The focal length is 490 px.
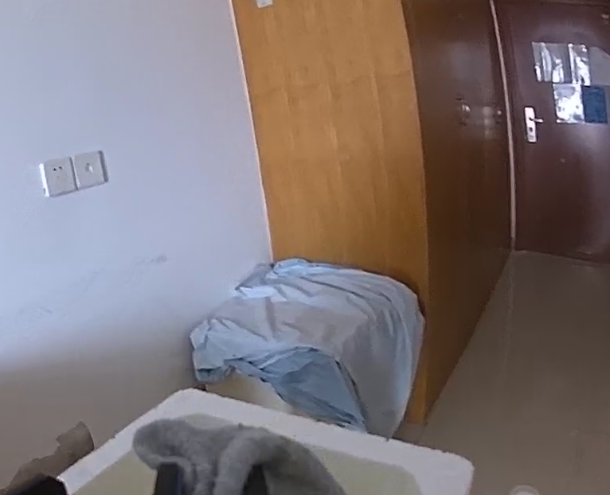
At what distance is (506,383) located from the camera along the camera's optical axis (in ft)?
6.129

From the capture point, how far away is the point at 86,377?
1.099 metres

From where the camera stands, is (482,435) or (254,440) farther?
(482,435)

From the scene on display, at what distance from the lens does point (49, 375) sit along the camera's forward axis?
100.7 cm

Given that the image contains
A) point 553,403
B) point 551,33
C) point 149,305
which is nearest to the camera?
point 149,305

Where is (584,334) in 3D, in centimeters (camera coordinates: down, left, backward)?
(35.9, -147.9, -223.2)

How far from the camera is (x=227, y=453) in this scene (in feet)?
0.370

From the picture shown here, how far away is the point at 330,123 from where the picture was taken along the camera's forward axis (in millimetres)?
1548

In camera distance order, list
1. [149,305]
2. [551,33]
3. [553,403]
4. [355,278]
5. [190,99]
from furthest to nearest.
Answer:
[551,33] → [553,403] → [355,278] → [190,99] → [149,305]

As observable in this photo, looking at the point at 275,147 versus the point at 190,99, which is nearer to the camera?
the point at 190,99

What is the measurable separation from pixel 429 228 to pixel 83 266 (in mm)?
1025

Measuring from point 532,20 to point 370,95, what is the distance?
263.7cm

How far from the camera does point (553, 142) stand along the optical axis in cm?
333.1

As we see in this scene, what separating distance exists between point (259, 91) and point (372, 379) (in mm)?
1009

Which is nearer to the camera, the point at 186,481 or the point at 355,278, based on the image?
the point at 186,481

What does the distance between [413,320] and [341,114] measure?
0.672 metres

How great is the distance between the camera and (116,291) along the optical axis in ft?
3.894

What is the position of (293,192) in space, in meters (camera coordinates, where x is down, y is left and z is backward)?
(-0.191, 0.036, -1.685)

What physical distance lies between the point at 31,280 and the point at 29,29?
609 millimetres

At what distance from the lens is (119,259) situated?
1194 mm

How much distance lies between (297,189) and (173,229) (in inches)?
19.30

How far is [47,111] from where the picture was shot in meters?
1.001

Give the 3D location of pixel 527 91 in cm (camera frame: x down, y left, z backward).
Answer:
(-124.1, -171.1, -332.2)
